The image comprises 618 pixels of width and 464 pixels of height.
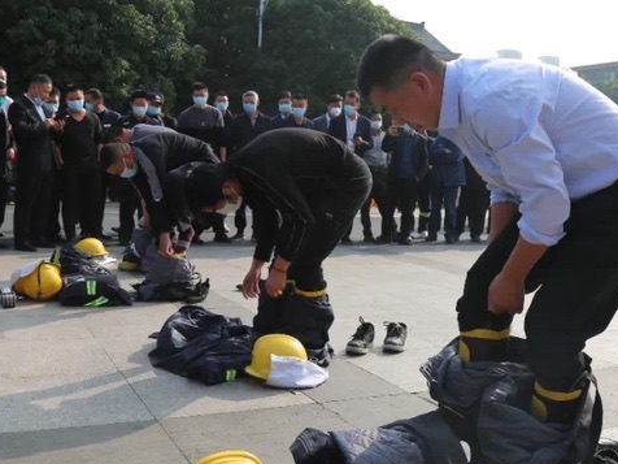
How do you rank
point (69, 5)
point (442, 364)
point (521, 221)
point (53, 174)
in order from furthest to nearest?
1. point (69, 5)
2. point (53, 174)
3. point (442, 364)
4. point (521, 221)

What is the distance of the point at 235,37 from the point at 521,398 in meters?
31.7

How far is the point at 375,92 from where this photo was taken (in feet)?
9.85

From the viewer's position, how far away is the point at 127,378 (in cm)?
461

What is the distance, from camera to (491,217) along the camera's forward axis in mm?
3601

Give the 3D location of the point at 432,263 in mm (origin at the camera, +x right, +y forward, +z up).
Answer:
(1722, 10578, -431)

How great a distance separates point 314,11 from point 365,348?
95.0 ft

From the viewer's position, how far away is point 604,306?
299 cm

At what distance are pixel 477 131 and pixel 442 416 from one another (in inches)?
47.2

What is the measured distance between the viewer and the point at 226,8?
33.8 m

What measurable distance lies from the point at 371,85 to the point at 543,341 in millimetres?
1210

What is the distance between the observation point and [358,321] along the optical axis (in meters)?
6.36

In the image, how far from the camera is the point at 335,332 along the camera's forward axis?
6029 millimetres

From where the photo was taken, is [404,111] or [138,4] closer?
[404,111]

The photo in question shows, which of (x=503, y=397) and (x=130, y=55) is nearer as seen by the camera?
(x=503, y=397)

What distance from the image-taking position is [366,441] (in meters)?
2.88

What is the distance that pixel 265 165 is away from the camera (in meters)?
4.70

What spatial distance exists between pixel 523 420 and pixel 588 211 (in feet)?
2.78

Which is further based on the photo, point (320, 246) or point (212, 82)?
point (212, 82)

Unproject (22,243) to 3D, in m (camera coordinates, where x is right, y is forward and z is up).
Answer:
(-3.88, 10.14, -0.16)

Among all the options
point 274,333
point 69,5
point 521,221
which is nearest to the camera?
point 521,221

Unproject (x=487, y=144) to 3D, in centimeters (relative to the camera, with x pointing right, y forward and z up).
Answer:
(66, 282, 32)

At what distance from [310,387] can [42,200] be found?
7.16 metres
